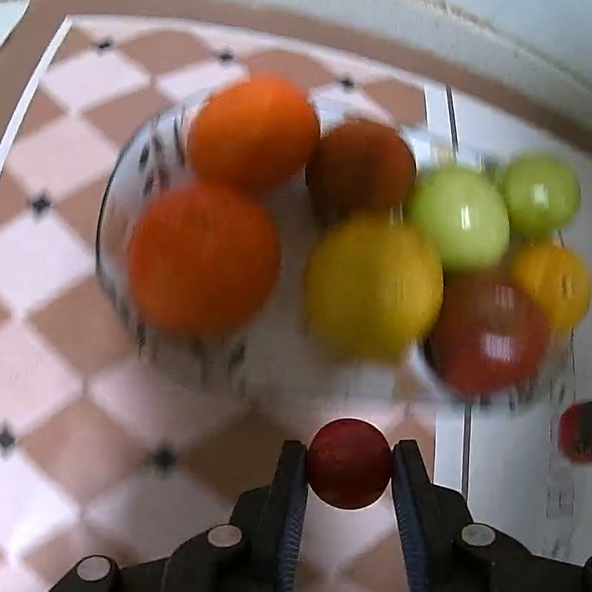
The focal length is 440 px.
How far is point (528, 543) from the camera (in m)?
0.252
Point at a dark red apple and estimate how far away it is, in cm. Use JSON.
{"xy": [491, 335], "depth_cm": 18.4}
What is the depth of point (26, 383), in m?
0.166
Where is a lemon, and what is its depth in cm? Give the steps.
Pixel: (372, 275)
Edges: (366, 358), (379, 216)
Apparent size = sqrt((379 - 366)^2 + (358 - 216)^2) = 143 px
Real size ≈ 6.0 cm
Depth = focal length * real size / apparent size = 440 * 6.0 / 143 = 18.5 cm
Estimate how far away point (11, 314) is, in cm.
16.7
